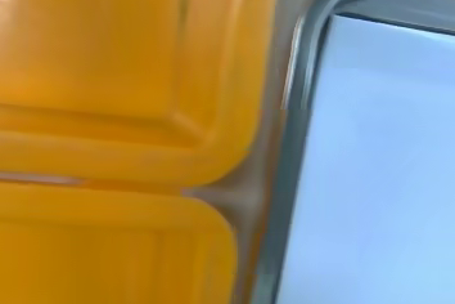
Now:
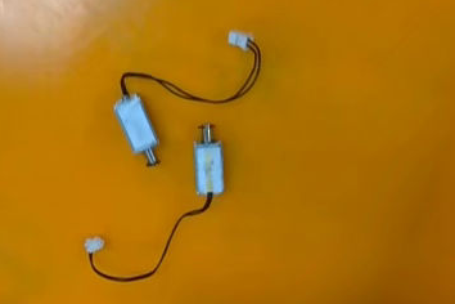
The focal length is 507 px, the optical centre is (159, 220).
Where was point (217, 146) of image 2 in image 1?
out of view
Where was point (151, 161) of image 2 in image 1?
out of view
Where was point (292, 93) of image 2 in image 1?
out of view
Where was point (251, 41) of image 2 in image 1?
out of view
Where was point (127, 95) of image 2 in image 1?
out of view
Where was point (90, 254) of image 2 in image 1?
out of view
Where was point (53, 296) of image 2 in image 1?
out of view
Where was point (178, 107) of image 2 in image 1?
out of view
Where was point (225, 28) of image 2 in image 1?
out of view
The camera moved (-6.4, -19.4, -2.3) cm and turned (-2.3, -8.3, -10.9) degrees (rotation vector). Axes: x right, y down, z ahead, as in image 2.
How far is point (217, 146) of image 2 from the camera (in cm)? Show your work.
Match in image 1: out of view, so can't triangulate
Estimated depth ≈ 20.2 cm
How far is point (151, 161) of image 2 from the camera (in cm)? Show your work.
Match in image 1: out of view, so can't triangulate
Estimated depth ≈ 21.1 cm
